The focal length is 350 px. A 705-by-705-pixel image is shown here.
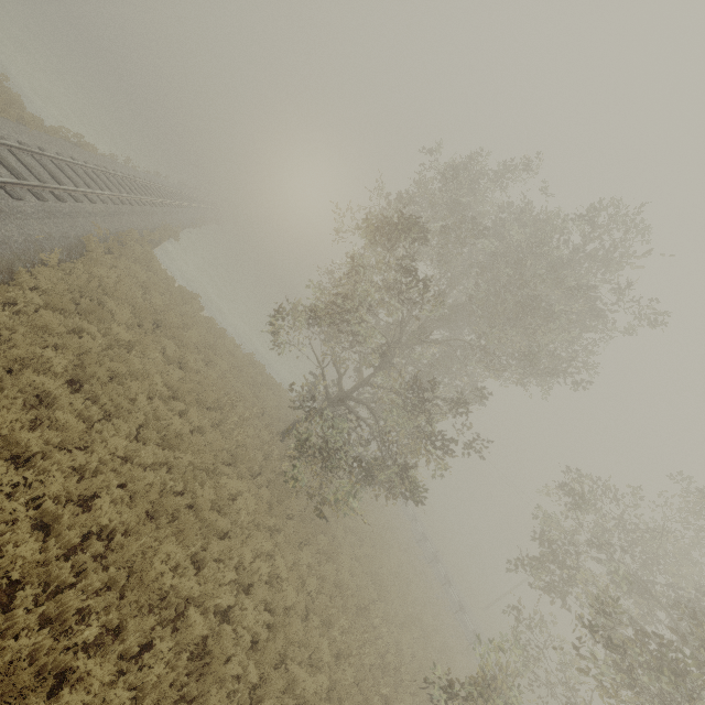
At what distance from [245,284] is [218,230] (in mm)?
18504

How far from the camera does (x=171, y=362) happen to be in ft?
43.6

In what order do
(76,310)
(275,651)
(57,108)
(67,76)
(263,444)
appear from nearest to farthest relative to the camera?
(275,651)
(76,310)
(263,444)
(57,108)
(67,76)

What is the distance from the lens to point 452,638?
71.0 ft

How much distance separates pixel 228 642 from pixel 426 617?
15.1m

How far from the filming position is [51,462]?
257 inches

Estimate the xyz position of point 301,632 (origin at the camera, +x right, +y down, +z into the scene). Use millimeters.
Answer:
(-1366, 7475, 9398)

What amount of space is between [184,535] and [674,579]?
55.8 ft

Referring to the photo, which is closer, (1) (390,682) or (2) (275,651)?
(2) (275,651)

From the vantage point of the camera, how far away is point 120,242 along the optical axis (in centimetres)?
1552

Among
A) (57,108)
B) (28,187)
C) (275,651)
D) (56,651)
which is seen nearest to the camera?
(56,651)

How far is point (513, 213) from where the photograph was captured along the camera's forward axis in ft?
48.6

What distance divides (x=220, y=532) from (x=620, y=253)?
1760 centimetres

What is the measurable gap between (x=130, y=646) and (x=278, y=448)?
984cm

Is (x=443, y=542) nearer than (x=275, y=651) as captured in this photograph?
No

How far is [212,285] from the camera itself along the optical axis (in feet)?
96.9

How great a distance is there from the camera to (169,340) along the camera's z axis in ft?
44.3

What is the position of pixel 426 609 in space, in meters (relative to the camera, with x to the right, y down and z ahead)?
(4.24, 14.67, 20.11)

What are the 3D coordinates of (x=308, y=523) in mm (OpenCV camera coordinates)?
(-1766, 6951, 14305)

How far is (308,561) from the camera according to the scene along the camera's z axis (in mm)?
12172

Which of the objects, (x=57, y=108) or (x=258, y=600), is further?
(x=57, y=108)

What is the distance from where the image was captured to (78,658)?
4910 millimetres
